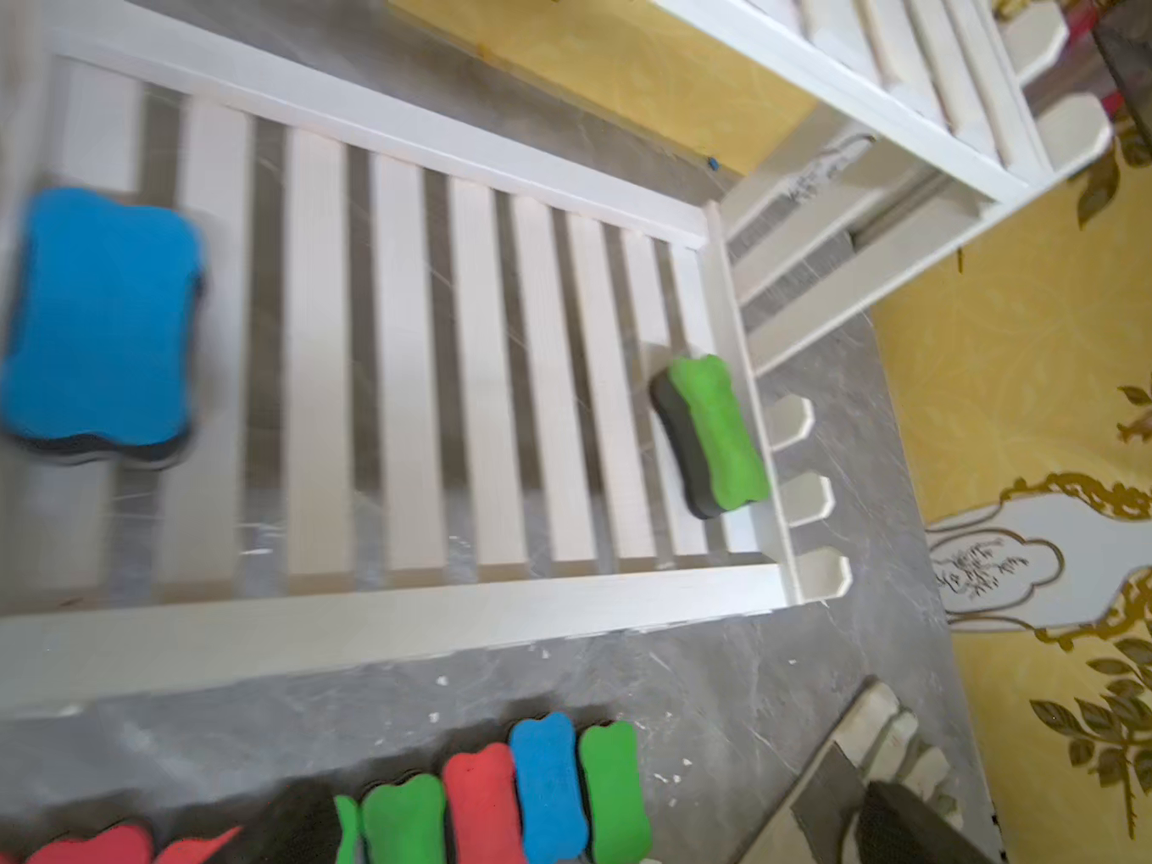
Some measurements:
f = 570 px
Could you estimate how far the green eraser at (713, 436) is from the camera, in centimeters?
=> 25.5 centimeters.
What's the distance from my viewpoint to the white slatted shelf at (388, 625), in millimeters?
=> About 175 millimeters.
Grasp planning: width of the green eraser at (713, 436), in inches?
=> Around 1.4 inches across.
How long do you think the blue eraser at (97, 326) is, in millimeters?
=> I'd put the blue eraser at (97, 326) at 70 millimeters.
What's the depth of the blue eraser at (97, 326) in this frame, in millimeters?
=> It's about 150 millimeters away.
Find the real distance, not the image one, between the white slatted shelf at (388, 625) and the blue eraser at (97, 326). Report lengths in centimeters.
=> About 10.8 centimeters, straight-line.
